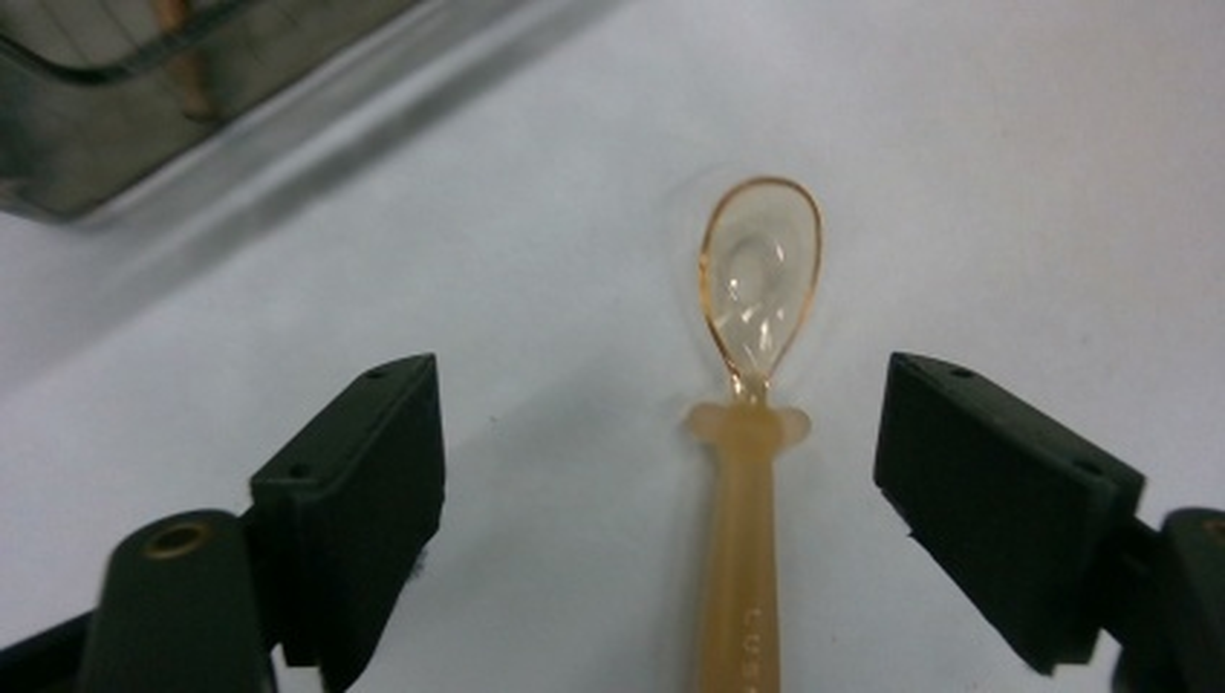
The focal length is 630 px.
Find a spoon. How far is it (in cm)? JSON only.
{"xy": [758, 264], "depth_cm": 15.1}
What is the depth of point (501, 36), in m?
0.148
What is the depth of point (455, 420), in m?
0.142
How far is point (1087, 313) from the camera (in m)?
0.158
